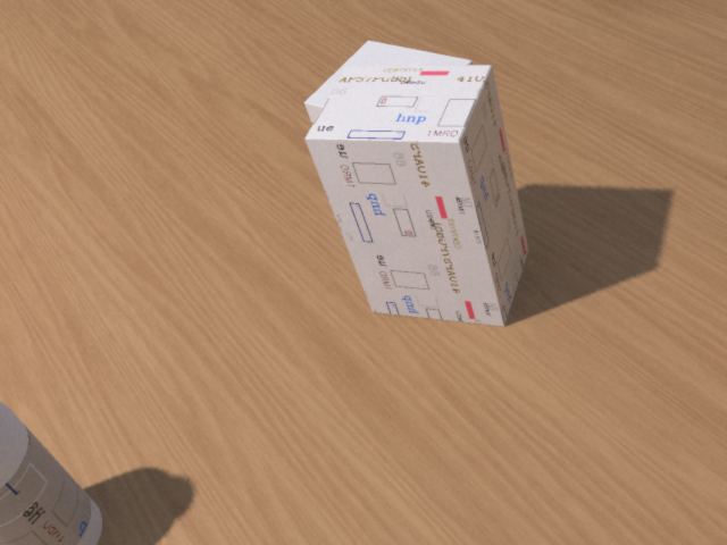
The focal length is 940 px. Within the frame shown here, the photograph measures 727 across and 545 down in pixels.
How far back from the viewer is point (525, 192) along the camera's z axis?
0.664m

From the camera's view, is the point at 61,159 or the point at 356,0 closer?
the point at 61,159

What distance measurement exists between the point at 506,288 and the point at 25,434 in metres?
0.292

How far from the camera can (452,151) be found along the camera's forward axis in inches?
19.21

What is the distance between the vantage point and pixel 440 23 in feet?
2.777

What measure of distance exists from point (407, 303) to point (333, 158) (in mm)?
123

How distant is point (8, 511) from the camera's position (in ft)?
1.623

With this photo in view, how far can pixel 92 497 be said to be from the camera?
57.8cm

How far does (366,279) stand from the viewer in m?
0.598

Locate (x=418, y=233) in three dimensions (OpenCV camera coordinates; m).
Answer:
(0.032, -0.023, 0.546)

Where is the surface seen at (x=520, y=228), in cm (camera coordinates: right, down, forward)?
(10.1, -2.8, 60.1)

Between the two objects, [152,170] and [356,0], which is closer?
[152,170]

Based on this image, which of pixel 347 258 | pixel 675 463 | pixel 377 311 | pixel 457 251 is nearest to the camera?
pixel 675 463

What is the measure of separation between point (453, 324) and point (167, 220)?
0.901 ft

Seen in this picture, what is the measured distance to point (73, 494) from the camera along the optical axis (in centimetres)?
53.6

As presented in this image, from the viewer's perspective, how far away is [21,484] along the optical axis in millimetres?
494

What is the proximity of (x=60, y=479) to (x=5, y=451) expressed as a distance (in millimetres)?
53

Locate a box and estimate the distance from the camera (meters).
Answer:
[424, 190], 0.517 meters
